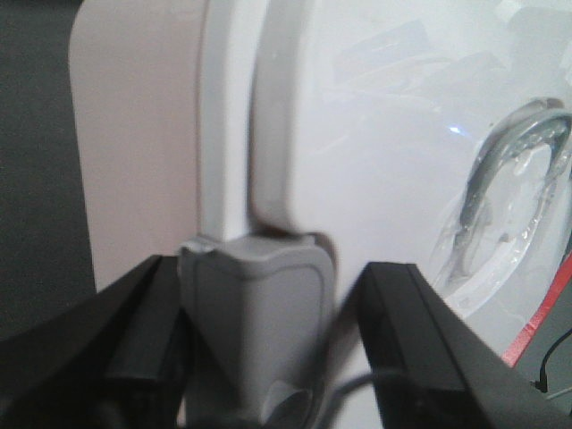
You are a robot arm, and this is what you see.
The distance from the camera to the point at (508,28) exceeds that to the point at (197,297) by 1.6 inches.
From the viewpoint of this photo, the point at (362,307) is 4.3 inches away.
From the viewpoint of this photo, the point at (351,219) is 4.2 inches away.
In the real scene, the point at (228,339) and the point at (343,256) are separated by 1.4 inches, point to point.
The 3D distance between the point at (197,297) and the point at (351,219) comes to 1.6 inches.
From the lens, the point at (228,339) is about 3.5 inches away.
